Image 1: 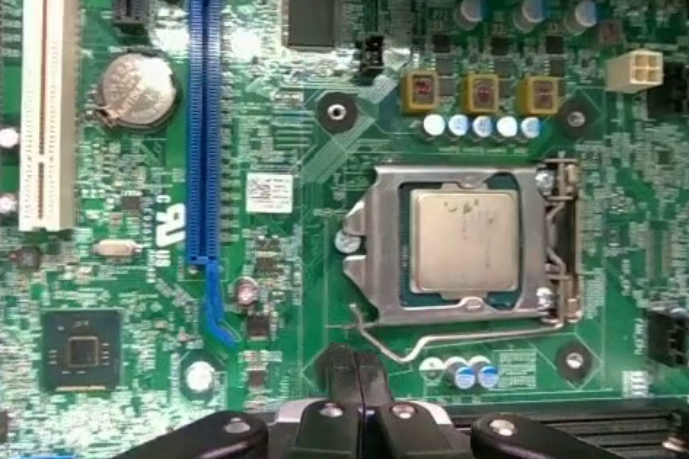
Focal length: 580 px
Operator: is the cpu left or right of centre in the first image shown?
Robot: right
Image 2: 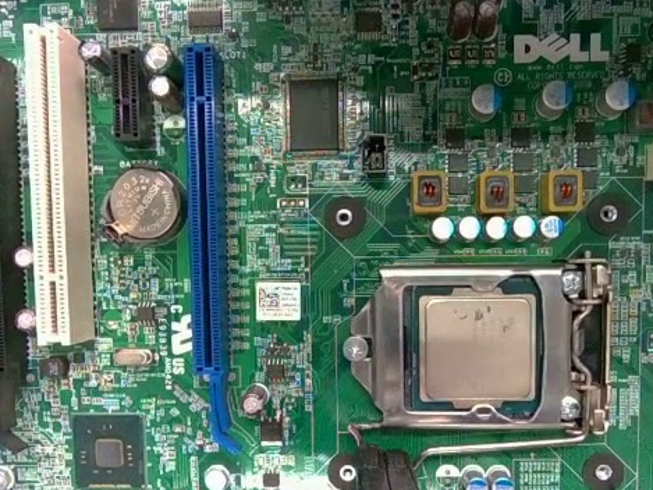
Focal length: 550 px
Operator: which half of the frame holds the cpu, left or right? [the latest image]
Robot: right
